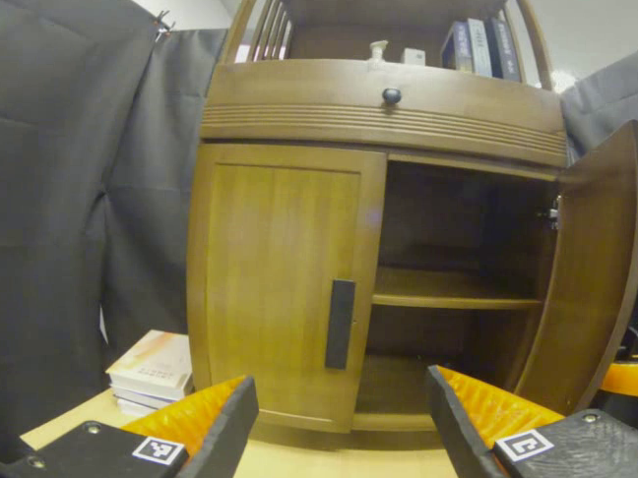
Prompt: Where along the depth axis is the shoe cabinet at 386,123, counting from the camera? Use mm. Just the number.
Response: 405

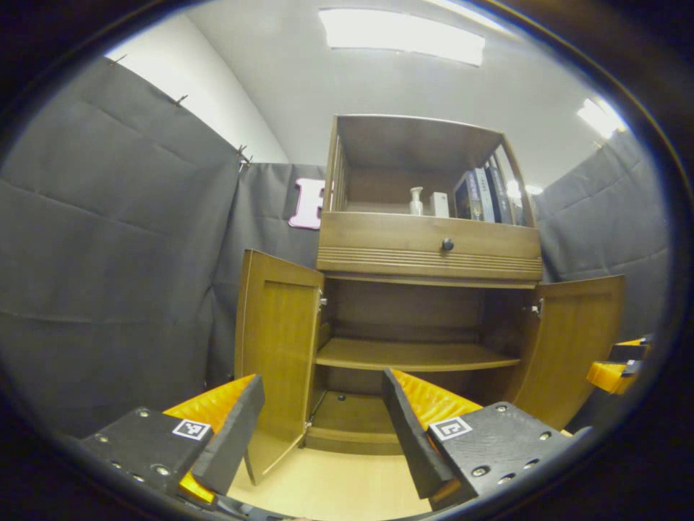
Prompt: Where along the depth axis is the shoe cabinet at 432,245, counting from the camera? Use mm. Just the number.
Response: 494

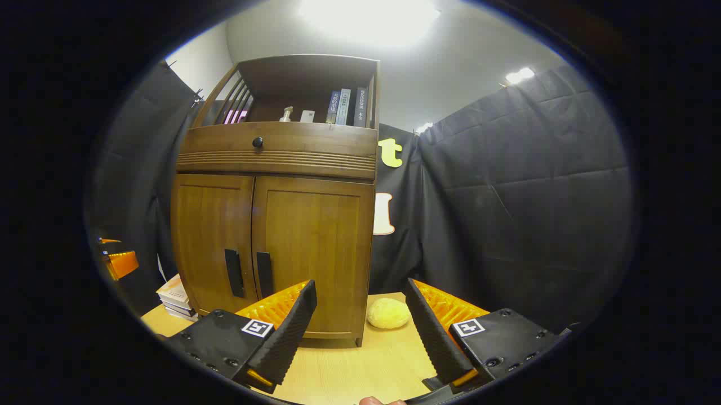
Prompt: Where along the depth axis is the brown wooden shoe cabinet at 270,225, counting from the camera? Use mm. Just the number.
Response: 358

